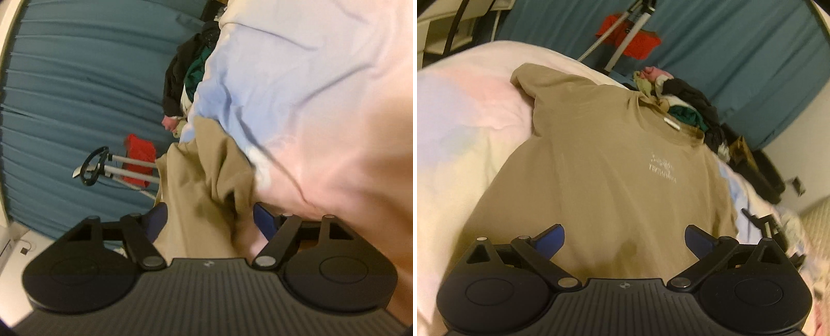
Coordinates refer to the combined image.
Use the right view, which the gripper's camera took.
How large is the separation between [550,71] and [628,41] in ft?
2.489

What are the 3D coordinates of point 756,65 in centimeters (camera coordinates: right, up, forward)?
(107.6, 95.6, 107.1)

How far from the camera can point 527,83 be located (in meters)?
0.295

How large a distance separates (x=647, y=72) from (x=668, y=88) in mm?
219

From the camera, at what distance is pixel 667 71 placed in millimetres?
1317

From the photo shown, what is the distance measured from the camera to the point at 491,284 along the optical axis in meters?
0.051

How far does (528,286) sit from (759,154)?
2.071 metres

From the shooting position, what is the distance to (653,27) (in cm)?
108.9

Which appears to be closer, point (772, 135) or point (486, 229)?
point (486, 229)

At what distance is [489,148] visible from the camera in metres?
0.222

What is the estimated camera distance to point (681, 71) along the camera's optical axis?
1294mm

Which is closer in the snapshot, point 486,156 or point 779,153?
point 486,156

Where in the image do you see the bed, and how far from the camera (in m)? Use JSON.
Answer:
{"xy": [463, 144], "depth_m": 0.196}

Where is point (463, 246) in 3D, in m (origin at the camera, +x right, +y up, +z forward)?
(-0.159, -0.062, 0.137)

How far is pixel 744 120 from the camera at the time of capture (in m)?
1.453

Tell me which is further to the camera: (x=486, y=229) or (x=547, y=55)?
(x=547, y=55)

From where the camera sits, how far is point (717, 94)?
1.356 metres

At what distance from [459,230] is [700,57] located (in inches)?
64.81

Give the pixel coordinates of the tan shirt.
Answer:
(603, 181)
